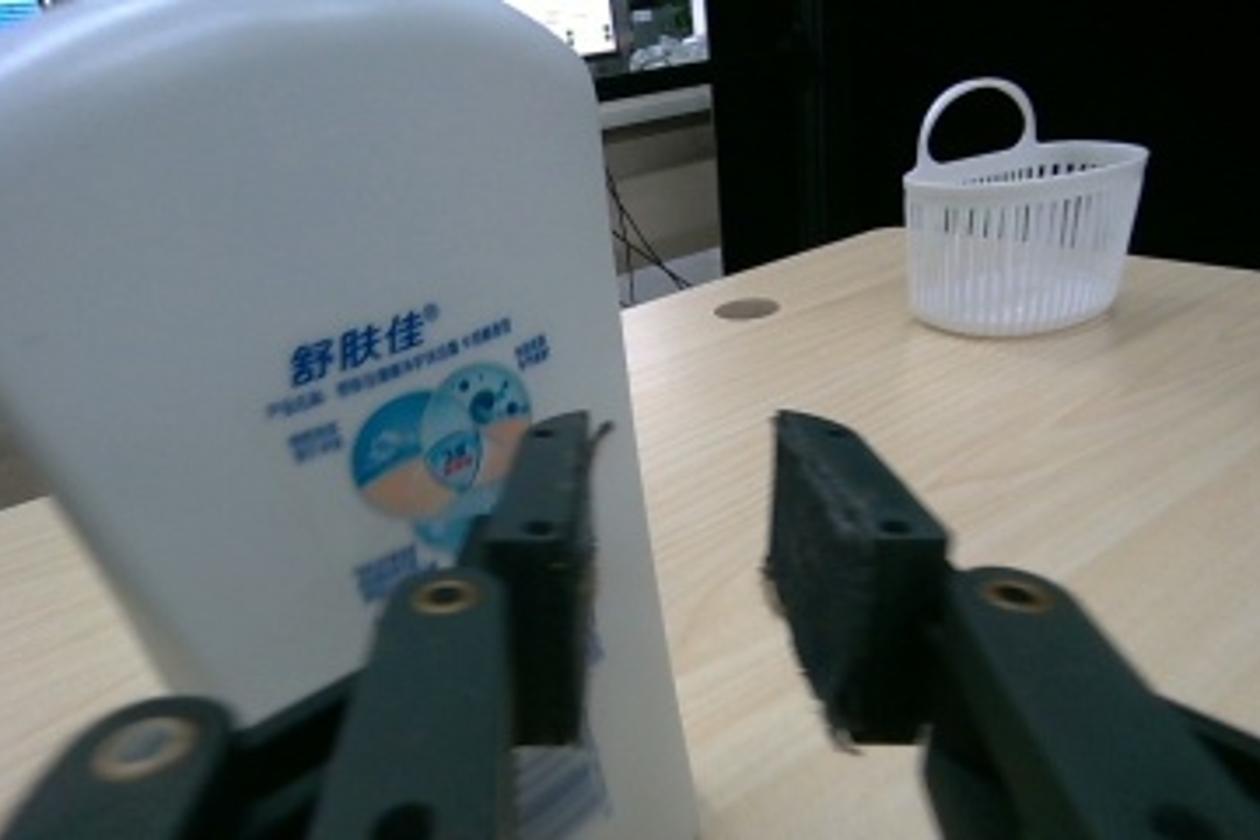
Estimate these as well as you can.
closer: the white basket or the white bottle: the white bottle
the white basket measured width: 12.6 cm
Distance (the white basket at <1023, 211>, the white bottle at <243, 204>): 42.5 cm
